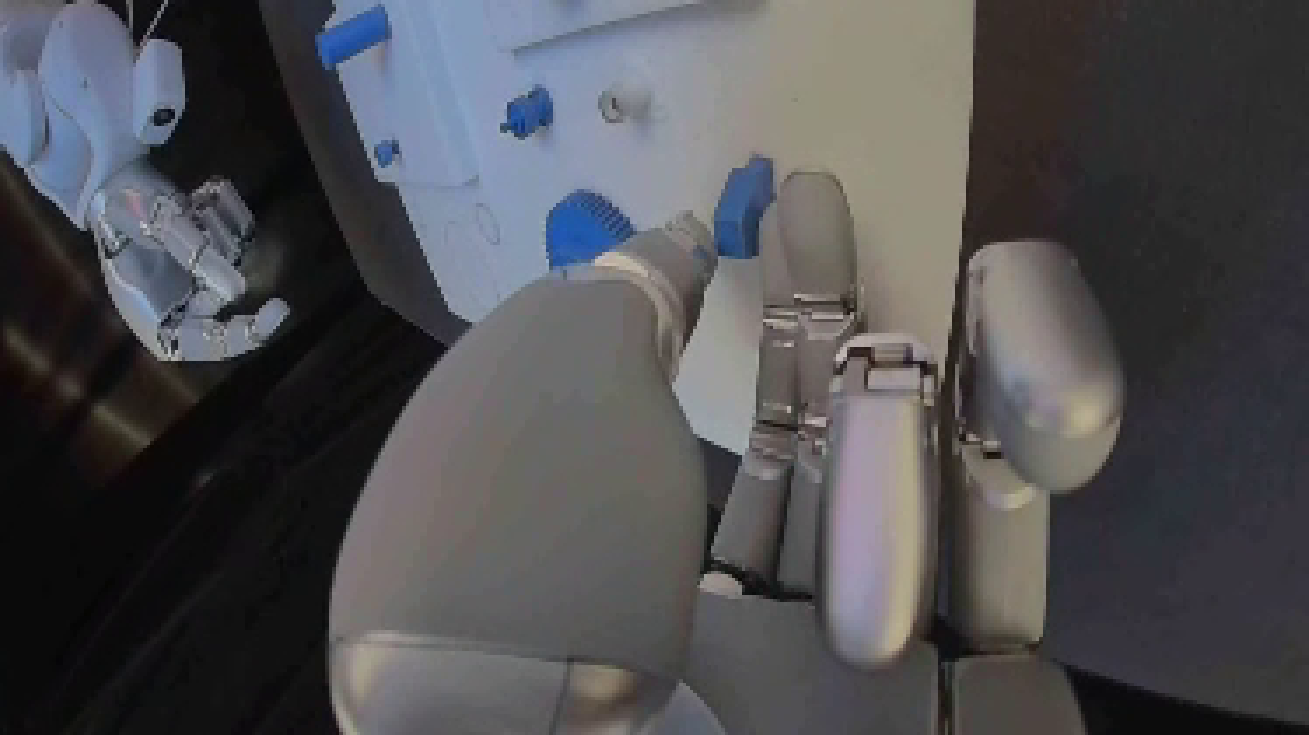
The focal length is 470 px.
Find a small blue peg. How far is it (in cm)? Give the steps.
Pixel: (743, 208)
Endpoints: (727, 257), (760, 154)
Apparent size = √((760 - 727)² + (257 - 154)²) = 108 px
Physical size ≈ 3.0 cm
Distance from the camera = focal length · physical size / apparent size = 470 · 3.0 / 108 = 13.1 cm
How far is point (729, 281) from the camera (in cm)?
17.5
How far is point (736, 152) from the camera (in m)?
0.147
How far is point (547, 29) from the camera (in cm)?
15.5
